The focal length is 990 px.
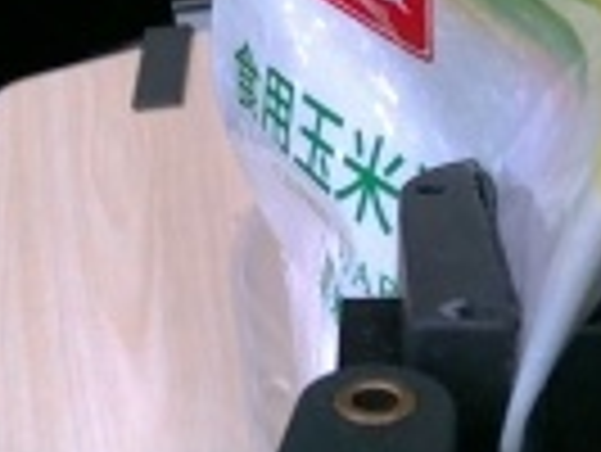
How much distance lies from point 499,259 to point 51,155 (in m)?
0.347

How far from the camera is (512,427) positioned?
3.05 inches

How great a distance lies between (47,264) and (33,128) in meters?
0.070

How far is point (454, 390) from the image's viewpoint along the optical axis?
3.13 inches

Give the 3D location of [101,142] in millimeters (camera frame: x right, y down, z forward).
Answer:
(-80, -35, 410)

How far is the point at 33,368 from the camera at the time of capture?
0.361 meters

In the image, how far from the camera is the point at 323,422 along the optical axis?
0.069 meters

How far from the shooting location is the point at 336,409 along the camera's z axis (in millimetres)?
71

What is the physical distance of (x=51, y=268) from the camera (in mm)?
382

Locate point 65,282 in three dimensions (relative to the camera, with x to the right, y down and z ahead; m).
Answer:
(-0.086, 0.020, 0.377)

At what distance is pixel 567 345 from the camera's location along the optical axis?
7.6 centimetres

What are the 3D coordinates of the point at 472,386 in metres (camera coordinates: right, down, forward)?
(0.014, 0.013, 0.079)

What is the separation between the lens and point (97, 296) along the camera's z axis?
0.371 m

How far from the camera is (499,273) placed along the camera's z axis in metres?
0.085
